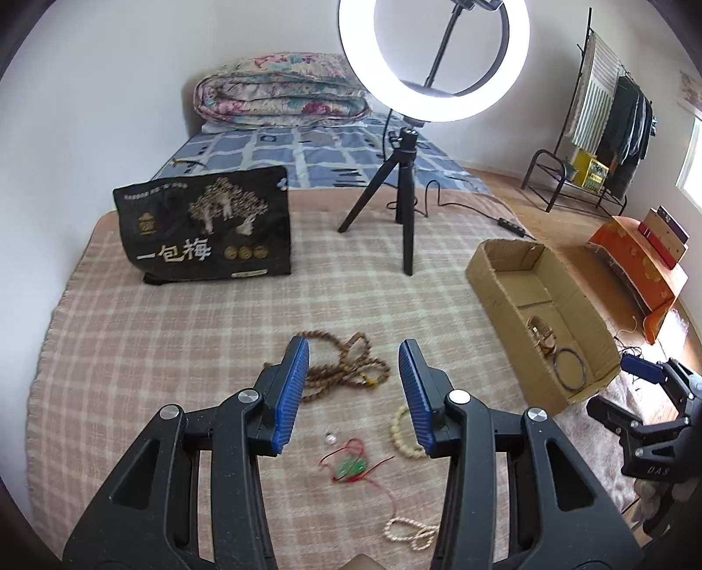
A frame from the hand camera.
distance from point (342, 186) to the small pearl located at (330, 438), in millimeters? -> 515 millimeters.
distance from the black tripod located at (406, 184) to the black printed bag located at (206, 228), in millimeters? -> 263 millimeters.
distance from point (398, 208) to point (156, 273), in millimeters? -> 395 millimeters.
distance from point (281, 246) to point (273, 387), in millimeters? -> 258 millimeters.
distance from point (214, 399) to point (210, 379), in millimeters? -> 24 millimeters.
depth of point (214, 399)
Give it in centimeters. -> 22.4 centimeters.
